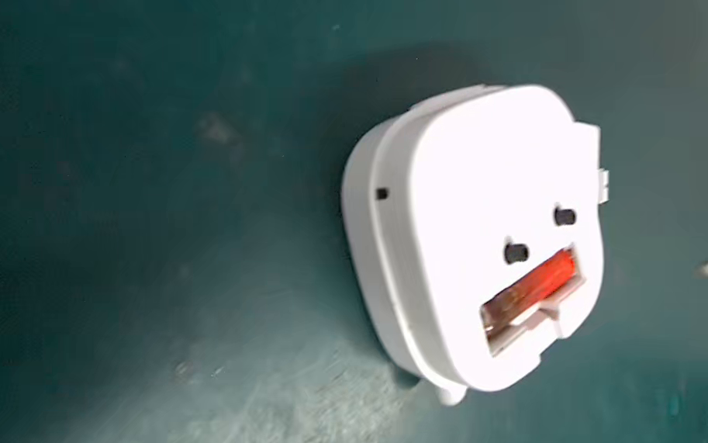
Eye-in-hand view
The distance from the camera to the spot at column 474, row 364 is 0.160 m.
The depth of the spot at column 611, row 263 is 0.254 m.
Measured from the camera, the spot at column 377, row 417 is 0.182 m away.
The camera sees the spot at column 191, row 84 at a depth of 0.154 m.
